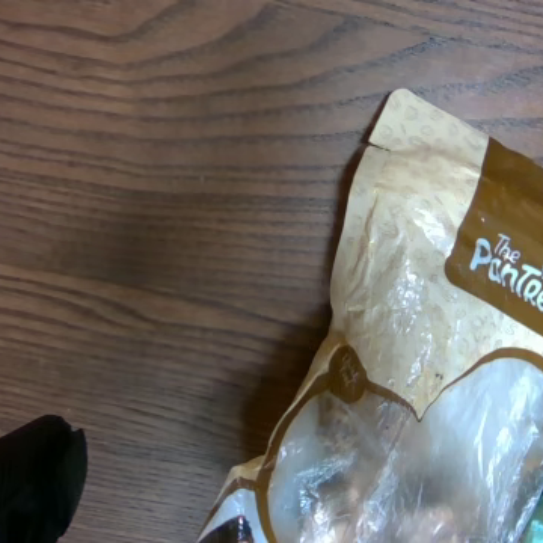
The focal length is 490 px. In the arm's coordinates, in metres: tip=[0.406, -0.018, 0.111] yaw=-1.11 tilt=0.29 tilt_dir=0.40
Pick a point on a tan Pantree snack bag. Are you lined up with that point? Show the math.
Tan Pantree snack bag: pixel (498, 263)
Going straight down, the gripper lands at: (304, 306)
Offset right in the image ≈ 0.071 m
Offset up in the image ≈ 0.023 m
Image right, in the arm's axes = (cos(yaw), sin(yaw)) = (cos(-1.11), sin(-1.11)) = (0.445, -0.896)
Image up, in the arm's axes = (-sin(yaw), cos(yaw)) = (0.896, 0.445)
Move = offset right * image right + offset up * image up = 0.071 * (0.445, -0.896) + 0.023 * (0.896, 0.445) = (0.052, -0.053) m
Target = tip + move = (0.406, -0.018) + (0.052, -0.053) = (0.458, -0.071) m
Distance to move = sqrt(0.052^2 + (-0.053)^2) = 0.074 m
Lined up (within 0.02 m)? 0.074 >= 0.02, so no
